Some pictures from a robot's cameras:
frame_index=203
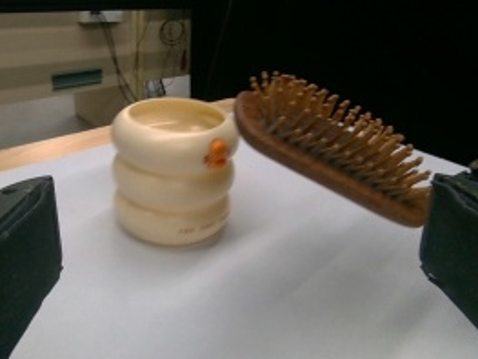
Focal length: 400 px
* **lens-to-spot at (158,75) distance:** 176.1 cm
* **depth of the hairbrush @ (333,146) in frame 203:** 22.2 cm
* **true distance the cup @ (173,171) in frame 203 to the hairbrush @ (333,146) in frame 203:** 11.7 cm
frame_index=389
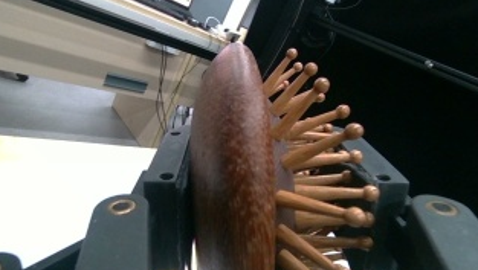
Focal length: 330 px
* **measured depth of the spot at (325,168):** 10.5 cm
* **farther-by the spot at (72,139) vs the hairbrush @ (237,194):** 158.1 cm
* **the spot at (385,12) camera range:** 135.6 cm
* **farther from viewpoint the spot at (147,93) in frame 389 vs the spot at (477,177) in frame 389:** the spot at (147,93) in frame 389
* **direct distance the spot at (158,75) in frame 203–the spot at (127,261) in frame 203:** 158.2 cm
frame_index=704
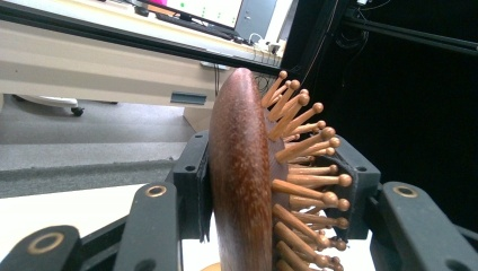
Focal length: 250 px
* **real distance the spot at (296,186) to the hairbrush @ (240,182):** 2.5 cm
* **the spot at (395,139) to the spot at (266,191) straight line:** 127.1 cm
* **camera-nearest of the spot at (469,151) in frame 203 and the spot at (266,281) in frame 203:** the spot at (266,281) in frame 203
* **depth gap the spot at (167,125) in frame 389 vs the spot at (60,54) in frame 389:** 50.3 cm
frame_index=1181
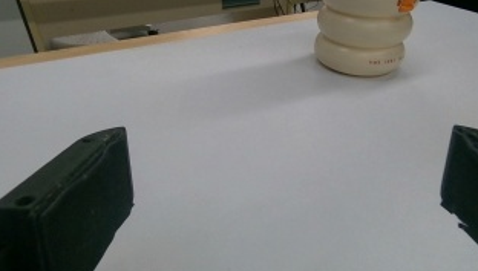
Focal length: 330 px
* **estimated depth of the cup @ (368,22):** 32.4 cm
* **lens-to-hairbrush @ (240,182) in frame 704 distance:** 6.8 cm
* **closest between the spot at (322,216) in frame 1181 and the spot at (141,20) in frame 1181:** the spot at (322,216) in frame 1181
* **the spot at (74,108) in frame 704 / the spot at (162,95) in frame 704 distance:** 70.4 cm
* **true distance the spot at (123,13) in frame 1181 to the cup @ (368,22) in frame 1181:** 130.7 cm
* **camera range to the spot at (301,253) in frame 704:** 8.0 cm
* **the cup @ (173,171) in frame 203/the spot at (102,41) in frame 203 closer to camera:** the cup @ (173,171) in frame 203
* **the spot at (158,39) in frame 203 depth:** 167.2 cm
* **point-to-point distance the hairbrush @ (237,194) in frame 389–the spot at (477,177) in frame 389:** 131.3 cm
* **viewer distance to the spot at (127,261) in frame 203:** 30.0 cm
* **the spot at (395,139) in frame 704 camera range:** 112.3 cm
